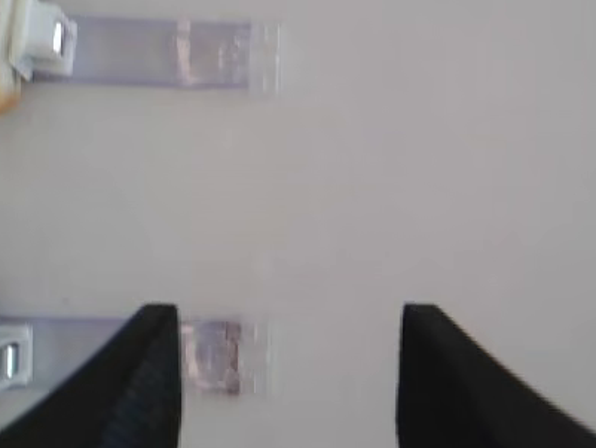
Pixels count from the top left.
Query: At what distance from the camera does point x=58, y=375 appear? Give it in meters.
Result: 0.356 meters
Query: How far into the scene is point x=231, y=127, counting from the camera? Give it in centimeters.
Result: 36.2 centimeters
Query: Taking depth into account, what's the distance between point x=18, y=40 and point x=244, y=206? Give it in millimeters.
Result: 127 millimeters
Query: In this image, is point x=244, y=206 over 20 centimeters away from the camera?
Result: yes
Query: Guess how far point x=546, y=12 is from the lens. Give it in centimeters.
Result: 36.8 centimeters
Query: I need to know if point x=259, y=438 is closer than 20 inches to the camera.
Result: yes
